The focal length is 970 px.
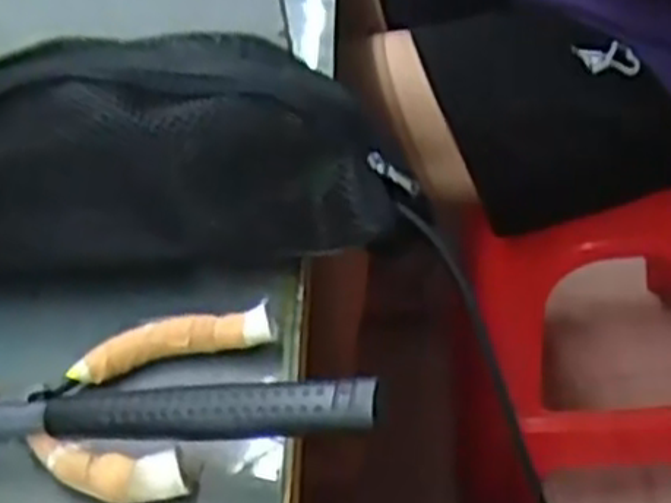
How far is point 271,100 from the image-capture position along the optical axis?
41.7cm

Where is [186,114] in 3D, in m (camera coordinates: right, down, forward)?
(-0.064, -0.060, 0.425)

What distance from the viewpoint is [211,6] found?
1.713 ft

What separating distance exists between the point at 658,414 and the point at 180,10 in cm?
81.2

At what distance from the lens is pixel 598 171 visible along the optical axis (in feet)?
2.967

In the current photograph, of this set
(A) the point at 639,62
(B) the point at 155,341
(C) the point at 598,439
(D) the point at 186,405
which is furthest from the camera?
(C) the point at 598,439

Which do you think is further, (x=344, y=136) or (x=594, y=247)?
(x=594, y=247)

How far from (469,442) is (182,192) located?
81.0 cm

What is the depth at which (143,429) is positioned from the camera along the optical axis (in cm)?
36.1

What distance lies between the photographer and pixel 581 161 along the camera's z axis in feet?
2.932

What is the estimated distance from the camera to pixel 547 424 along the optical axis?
112.6 centimetres

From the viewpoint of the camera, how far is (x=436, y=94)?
903 mm

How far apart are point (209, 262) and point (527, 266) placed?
0.613m

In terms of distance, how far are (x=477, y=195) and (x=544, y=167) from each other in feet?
0.232

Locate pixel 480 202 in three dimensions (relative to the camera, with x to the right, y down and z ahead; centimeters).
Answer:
(14.1, -4.8, 93.6)

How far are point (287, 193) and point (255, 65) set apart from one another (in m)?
0.061

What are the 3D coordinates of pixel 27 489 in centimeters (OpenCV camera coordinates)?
(-11.8, 9.1, 38.7)

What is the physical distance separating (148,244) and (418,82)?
0.519m

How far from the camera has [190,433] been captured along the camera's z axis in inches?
13.99

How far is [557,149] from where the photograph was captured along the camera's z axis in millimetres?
884

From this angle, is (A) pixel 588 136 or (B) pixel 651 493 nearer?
(A) pixel 588 136

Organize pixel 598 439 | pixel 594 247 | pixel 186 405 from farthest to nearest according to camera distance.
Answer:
pixel 598 439 > pixel 594 247 > pixel 186 405

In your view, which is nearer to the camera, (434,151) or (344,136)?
(344,136)
